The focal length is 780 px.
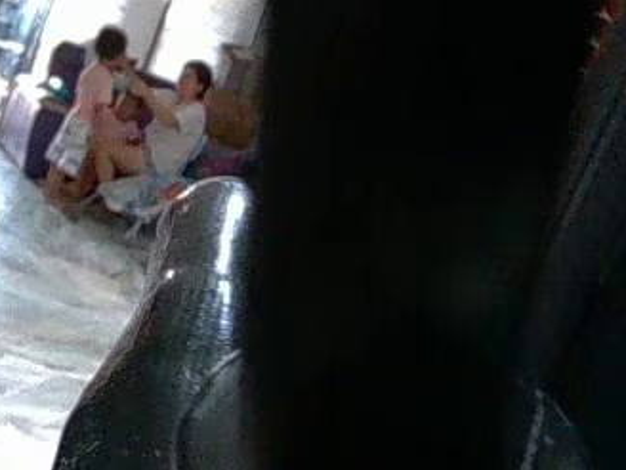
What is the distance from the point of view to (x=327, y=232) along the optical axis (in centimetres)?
5.5

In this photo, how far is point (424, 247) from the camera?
54 millimetres

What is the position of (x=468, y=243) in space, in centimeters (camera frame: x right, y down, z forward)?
(1.0, 0.1, 5.5)

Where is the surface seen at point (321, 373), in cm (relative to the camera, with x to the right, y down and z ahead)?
(0.0, 1.0, 5.8)

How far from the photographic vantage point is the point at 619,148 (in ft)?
2.192

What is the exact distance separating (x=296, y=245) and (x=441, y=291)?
1.1 centimetres

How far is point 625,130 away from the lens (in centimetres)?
66.5

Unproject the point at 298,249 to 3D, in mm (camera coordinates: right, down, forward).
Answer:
(-1, 1, 56)

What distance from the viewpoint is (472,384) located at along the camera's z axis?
2.26 inches

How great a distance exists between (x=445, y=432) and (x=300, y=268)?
0.016m

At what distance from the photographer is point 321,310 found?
0.056 metres

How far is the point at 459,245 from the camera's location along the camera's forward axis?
0.055 m

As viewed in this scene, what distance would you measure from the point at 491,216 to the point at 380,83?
0.039 ft

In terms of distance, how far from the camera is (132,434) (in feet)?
0.211

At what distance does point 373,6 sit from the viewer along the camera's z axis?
0.165 feet
